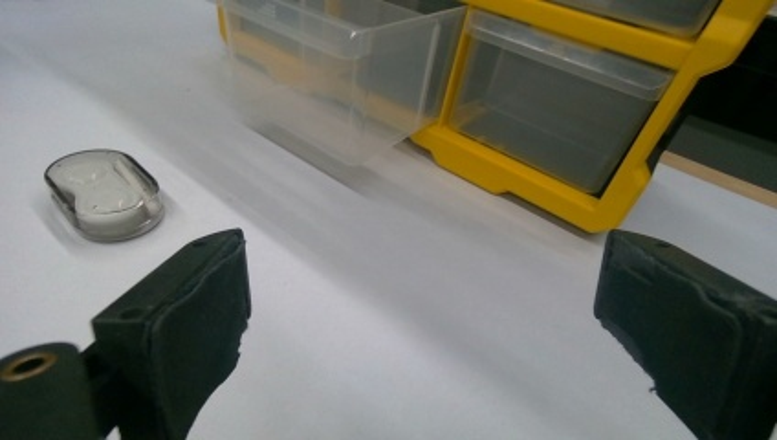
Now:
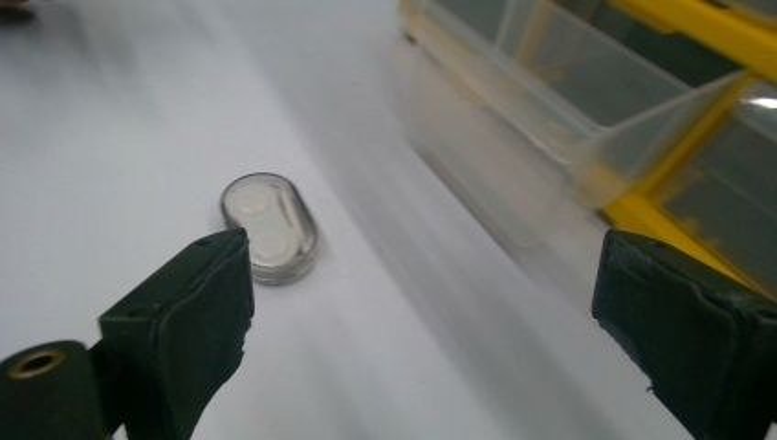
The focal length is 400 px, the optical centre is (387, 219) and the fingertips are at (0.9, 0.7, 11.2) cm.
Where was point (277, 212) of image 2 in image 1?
[113, 177]
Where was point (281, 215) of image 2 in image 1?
[117, 179]
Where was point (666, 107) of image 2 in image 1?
[409, 21]
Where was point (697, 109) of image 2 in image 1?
[448, 38]
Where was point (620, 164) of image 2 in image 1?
[407, 97]
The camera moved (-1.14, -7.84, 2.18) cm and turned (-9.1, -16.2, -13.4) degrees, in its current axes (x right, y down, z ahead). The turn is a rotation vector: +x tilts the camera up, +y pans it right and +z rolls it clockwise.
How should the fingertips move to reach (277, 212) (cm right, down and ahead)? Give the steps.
In image 1: (113, 177)
Lens distortion: small
Without the rotation = (113, 177) rotated by (9.1, 16.2, 13.4) degrees = (270, 76)
Parallax in y = 76 − 212 = -136 px
Pixels from centre = 76 − 219 = -143 px
Depth = (focal length × move down − pixels from centre × move ahead) / parallax = (400 × (-7.84) − (-143) × 2.18) / (-136) = (-3136 − (-311.74)) / (-136) = -2824.26 / (-136) = 20.8 cm
Right of the camera = (x − centre x) × depth / focal length = (277 − 387) × 20.8 / 400 = -5.7 cm
Down from the camera = (y − centre y) × depth / focal length = (212 − 219) × 20.8 / 400 = -0.4 cm
From the fingertips = (right, down, depth) − fingertips = (-5.7, -0.4, 20.8) − (0.9, 0.7, 11.2) = (-6.6, -1.1, 9.6) cm
If I closed now, would that point be between the fingertips? no
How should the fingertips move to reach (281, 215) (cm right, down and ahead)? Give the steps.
In image 1: (117, 179)
Lens distortion: small
Without the rotation = (117, 179) rotated by (9.1, 16.2, 13.4) degrees = (272, 79)
Parallax in y = 79 − 215 = -136 px
Pixels from centre = 79 − 219 = -140 px
Depth = (focal length × move down − pixels from centre × move ahead) / parallax = (400 × (-7.84) − (-140) × 2.18) / (-136) = (-3136 − (-305.2)) / (-136) = -2830.8 / (-136) = 20.8 cm
Right of the camera = (x − centre x) × depth / focal length = (281 − 387) × 20.8 / 400 = -5.5 cm
Down from the camera = (y − centre y) × depth / focal length = (215 − 219) × 20.8 / 400 = -0.2 cm
From the fingertips = (right, down, depth) − fingertips = (-5.5, -0.2, 20.8) − (0.9, 0.7, 11.2) = (-6.4, -0.9, 9.6) cm
If I closed now, would that point be between the fingertips? no
